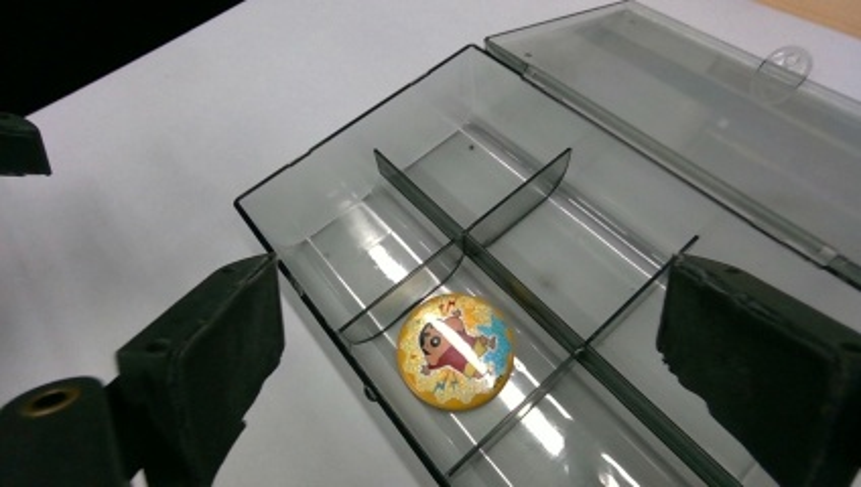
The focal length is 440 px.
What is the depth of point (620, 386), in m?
0.14
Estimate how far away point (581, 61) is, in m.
0.24
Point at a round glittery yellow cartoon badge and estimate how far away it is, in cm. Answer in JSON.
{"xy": [455, 350], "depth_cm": 16.3}
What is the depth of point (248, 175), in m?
0.23
